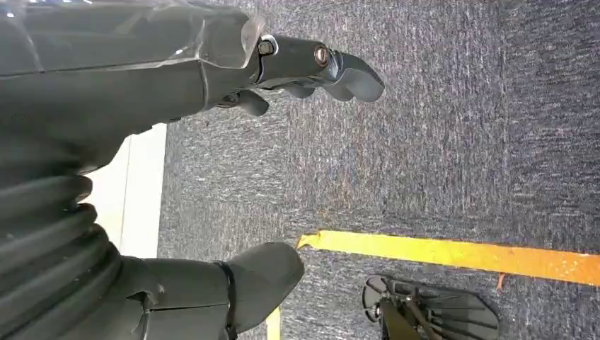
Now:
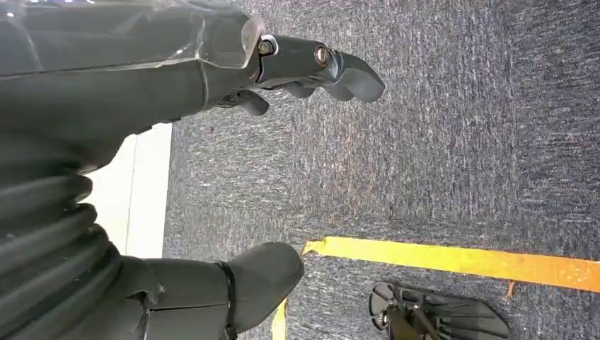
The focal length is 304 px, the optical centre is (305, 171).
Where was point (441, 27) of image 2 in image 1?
[435, 22]
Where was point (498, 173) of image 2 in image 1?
[490, 167]
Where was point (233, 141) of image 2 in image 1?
[229, 135]
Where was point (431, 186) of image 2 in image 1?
[424, 181]
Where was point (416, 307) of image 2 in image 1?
[408, 299]
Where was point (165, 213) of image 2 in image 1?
[161, 207]
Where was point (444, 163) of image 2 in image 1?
[437, 157]
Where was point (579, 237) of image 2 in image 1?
[567, 230]
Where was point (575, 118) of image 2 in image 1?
[565, 114]
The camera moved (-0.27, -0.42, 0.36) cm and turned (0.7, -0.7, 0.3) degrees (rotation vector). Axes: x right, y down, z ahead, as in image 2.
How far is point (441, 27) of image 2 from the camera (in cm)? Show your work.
In image 1: (435, 22)
Lens distortion: small
Corrected for the turn = (435, 22) rotated by (-0.7, 0.7, -0.3) degrees = (438, 25)
Disparity in x = 438 - 441 = -3 px, too small to triangulate
Estimated depth ≈ 60.0 cm
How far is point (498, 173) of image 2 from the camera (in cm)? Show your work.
In image 1: (490, 167)
Lens distortion: small
Corrected for the turn = (490, 167) rotated by (-0.7, 0.7, -0.3) degrees = (495, 170)
Disparity in x = 495 - 498 = -3 px, too small to triangulate
Estimated depth ≈ 52.1 cm
